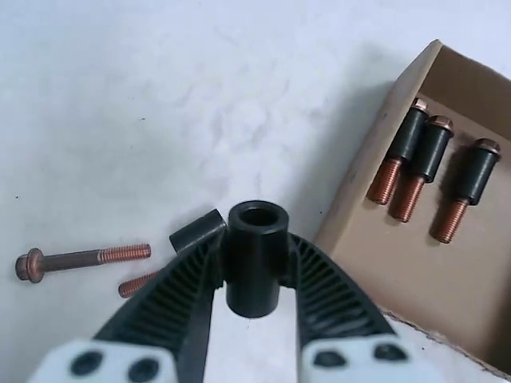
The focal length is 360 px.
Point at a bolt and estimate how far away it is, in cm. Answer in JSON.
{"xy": [483, 155], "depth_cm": 24.2}
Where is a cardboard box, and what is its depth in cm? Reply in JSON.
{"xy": [451, 289], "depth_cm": 23.9}
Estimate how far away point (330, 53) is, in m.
0.265
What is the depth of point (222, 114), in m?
0.250
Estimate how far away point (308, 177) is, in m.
0.246
